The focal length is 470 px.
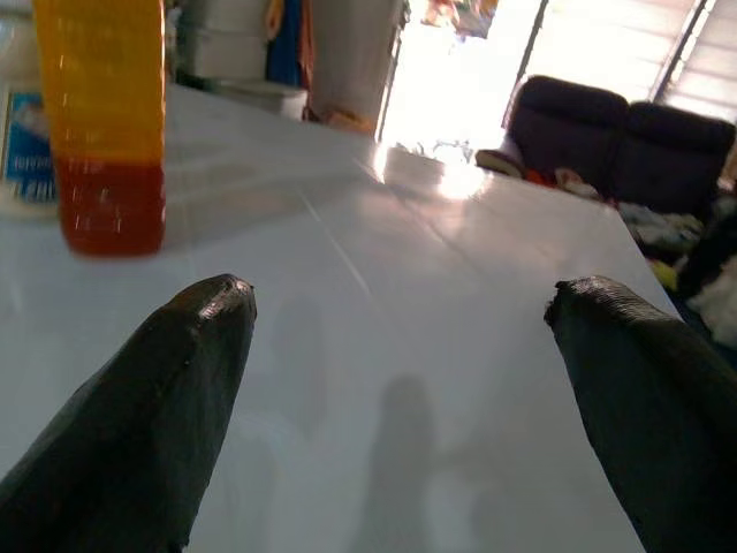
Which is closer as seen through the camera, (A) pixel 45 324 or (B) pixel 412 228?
(A) pixel 45 324

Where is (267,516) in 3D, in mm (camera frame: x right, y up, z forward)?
(-32, -80, 151)

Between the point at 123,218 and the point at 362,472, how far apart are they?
19.5 cm

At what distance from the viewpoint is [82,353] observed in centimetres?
20.0

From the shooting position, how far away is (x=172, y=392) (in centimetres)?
6.2

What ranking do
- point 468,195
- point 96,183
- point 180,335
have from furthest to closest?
point 468,195 > point 96,183 > point 180,335

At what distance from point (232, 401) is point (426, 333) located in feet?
0.62

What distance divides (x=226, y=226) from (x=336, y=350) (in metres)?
0.16

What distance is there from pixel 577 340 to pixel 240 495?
122mm

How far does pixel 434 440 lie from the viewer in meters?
0.20

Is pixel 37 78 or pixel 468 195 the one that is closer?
pixel 37 78

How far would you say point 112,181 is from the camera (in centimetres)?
25.4

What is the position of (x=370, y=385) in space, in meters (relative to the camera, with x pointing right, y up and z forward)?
(0.002, -0.054, 0.217)

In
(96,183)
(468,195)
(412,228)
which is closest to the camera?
(96,183)

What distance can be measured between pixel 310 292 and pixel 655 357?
228 mm

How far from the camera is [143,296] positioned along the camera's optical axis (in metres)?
0.25

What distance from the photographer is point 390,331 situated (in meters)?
0.26

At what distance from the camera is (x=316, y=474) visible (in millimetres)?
169

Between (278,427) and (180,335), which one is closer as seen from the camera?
(180,335)

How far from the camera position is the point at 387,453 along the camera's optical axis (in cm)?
18.4

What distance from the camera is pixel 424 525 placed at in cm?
16.0

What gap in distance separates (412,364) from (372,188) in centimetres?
30.0

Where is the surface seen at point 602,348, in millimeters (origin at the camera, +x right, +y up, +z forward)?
(42, -14, 82)
